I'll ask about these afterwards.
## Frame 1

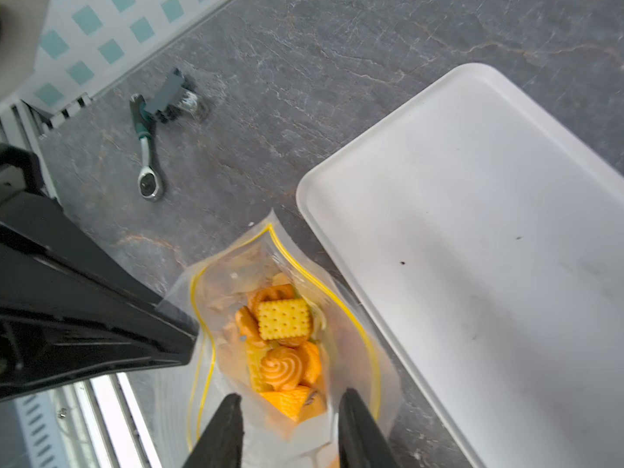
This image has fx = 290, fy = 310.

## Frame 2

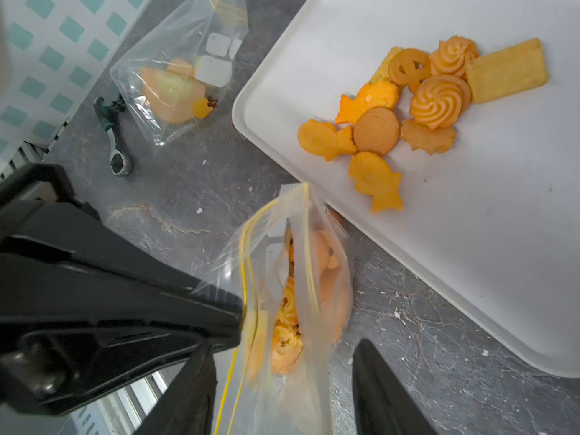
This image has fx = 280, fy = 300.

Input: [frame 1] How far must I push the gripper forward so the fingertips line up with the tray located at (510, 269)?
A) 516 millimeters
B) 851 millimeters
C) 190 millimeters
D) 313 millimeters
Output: C)
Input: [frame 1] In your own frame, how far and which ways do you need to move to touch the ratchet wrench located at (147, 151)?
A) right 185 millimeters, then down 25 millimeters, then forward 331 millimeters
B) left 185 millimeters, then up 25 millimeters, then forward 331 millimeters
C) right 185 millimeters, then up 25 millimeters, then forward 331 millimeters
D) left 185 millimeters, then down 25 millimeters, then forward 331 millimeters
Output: B)
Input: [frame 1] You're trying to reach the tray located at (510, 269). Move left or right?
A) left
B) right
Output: B)
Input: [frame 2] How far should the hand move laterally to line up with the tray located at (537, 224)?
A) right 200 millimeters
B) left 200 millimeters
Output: A)
